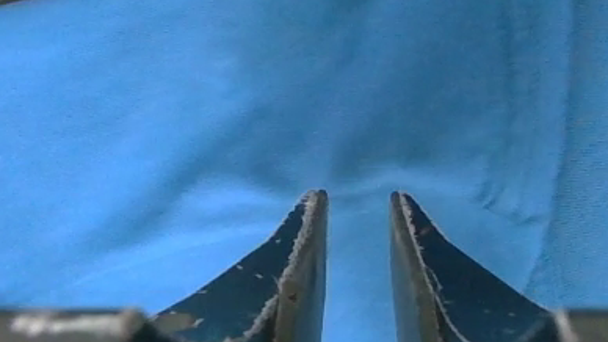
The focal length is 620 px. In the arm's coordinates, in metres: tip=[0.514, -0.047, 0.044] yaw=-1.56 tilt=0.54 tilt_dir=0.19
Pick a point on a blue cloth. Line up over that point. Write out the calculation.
Blue cloth: pixel (91, 145)
Spot straight below the gripper: (367, 161)
Gap right in the image ≈ -0.083 m
Gap up in the image ≈ 0.002 m
Image right, in the arm's axes = (cos(yaw), sin(yaw)) = (cos(-1.56), sin(-1.56)) = (0.011, -1.000)
Image up, in the arm's axes = (-sin(yaw), cos(yaw)) = (1.000, 0.011)
Move = gap right · image right + gap up · image up = -0.083 · (0.011, -1.000) + 0.002 · (1.000, 0.011) = (0.001, 0.083) m
New position = tip + move = (0.514, -0.047) + (0.001, 0.083) = (0.515, 0.036) m
Distance to move = √(0.001² + 0.083²) = 0.083 m
Lined up before the move (within 0.02 m)? 0.083 ≥ 0.02, so no
